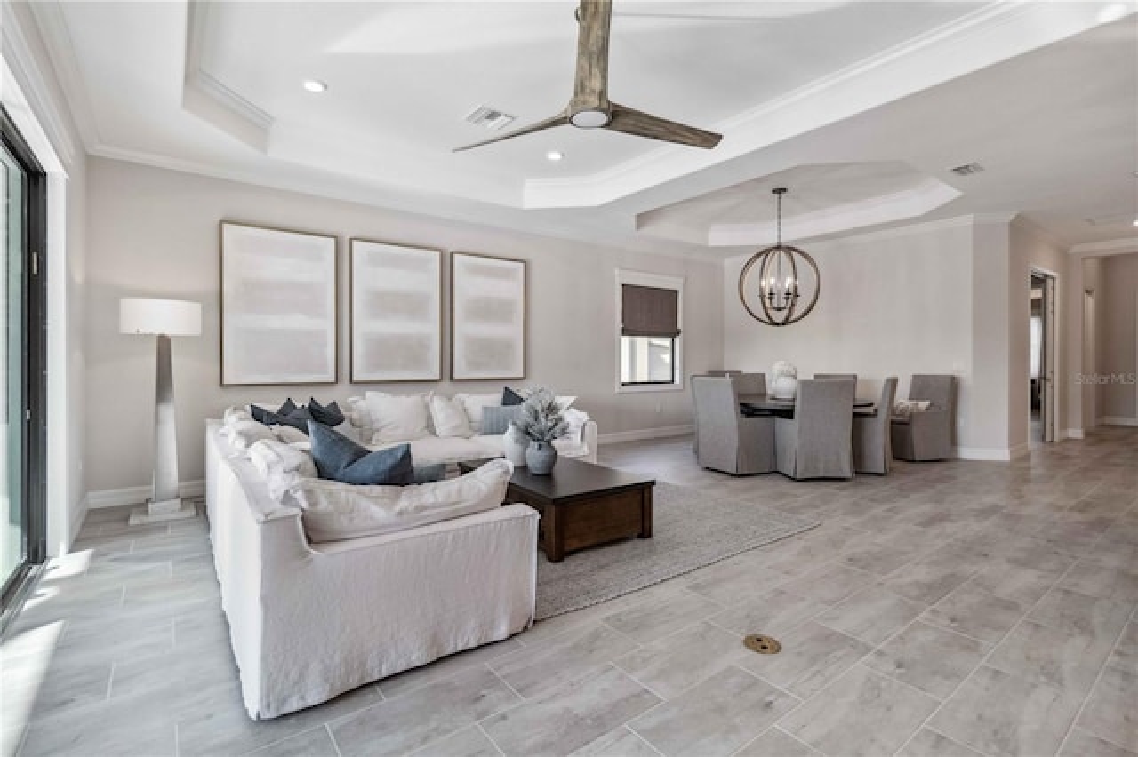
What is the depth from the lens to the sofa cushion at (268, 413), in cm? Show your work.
Edges: (250, 414), (297, 407)
Real span across the line of sight ≈ 38.2 cm
Span in pixels = √((297 - 250)² + (414 - 407)²) = 48 px
Focal length ≈ 560 px
Distance = focal length · real span / span in pixels = 560 · 38.2 / 48 = 445.7 cm
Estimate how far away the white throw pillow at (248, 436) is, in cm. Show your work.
Edges: (227, 441), (269, 428)
Real span across the line of sight ≈ 25.1 cm
Span in pixels = √((269 - 227)² + (441 - 428)²) = 44 px
Distance = focal length · real span / span in pixels = 560 · 25.1 / 44 = 319.5 cm
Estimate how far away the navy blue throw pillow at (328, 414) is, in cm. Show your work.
Edges: (308, 413), (343, 413)
Real span across the line of sight ≈ 28.9 cm
Span in pixels = 343 - 308 = 35 px
Distance = focal length · real span / span in pixels = 560 · 28.9 / 35 = 462.4 cm
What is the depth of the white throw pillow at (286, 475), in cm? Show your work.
Edges: (256, 441), (295, 504)
Real span across the line of sight ≈ 29.3 cm
Span in pixels = √((295 - 256)² + (504 - 441)²) = 74 px
Distance = focal length · real span / span in pixels = 560 · 29.3 / 74 = 221.7 cm
